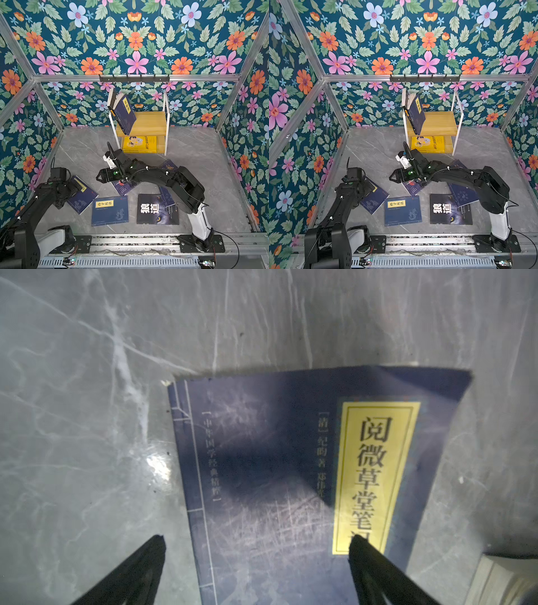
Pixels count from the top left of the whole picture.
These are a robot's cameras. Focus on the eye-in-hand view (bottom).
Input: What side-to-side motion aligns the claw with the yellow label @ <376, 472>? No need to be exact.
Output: Right: 7 cm
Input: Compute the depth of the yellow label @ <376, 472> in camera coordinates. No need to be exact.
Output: 10 cm
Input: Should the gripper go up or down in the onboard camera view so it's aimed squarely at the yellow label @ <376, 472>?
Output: Up
